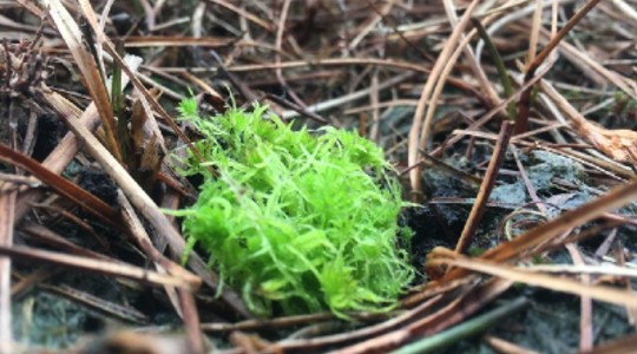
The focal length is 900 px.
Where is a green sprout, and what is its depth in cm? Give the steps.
Position in the image: (295, 215)
Edges: (179, 111), (401, 290)
Span in pixels = √((401 − 179)² + (290 − 111)²) = 285 px
Actual span ≈ 6.4 cm
Depth = focal length × actual span ÷ span in pixels = 900 × 6.4 ÷ 285 = 20.2 cm
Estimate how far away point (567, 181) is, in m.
0.237
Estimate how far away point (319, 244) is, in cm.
19.4
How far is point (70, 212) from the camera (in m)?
0.201
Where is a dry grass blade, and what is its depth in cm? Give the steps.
Position in the image: (149, 209)
Edges: (69, 119), (245, 315)
Span in pixels = √((245 − 69)² + (315 − 119)²) = 263 px
Actual span ≈ 5.9 cm
Depth = focal length × actual span ÷ span in pixels = 900 × 5.9 ÷ 263 = 20.2 cm
